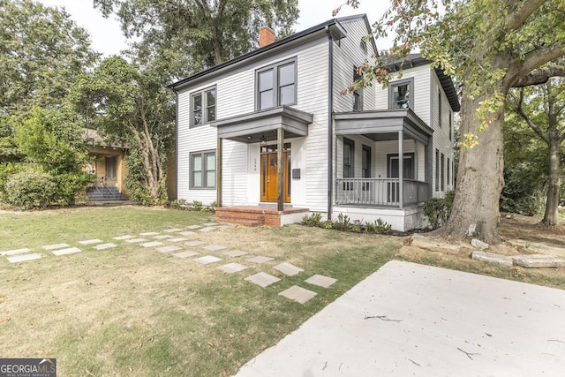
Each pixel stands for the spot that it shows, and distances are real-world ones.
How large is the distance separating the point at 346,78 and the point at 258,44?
13.9 meters

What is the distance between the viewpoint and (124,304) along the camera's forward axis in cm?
275

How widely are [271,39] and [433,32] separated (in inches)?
287

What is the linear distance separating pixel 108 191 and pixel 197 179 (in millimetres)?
9100

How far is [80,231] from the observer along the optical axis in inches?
257

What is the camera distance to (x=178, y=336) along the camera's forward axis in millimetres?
2197

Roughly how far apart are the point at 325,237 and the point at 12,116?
720 inches

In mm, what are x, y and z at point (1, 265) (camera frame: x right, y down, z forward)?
(-4146, 1132, 3877)

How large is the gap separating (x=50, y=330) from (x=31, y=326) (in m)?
0.23

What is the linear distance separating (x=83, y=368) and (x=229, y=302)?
1297mm

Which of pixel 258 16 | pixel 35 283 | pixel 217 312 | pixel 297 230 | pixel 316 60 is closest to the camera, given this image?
pixel 217 312

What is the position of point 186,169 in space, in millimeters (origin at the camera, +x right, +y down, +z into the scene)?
(-4662, -902, 12797)

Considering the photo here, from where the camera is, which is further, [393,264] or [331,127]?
[331,127]

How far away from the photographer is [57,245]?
16.9 feet

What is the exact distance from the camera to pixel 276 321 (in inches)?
97.0

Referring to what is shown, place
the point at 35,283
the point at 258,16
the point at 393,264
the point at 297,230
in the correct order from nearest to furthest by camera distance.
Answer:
the point at 35,283, the point at 393,264, the point at 297,230, the point at 258,16

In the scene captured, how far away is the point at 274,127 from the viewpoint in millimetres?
7891

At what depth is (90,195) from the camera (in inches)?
661

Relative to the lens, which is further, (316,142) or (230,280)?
(316,142)

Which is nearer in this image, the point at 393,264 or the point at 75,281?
the point at 75,281

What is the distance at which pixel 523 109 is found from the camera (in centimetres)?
1139

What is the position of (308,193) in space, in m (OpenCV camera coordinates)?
(0.88, 0.18, 8.84)

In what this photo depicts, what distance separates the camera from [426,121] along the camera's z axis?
33.3ft
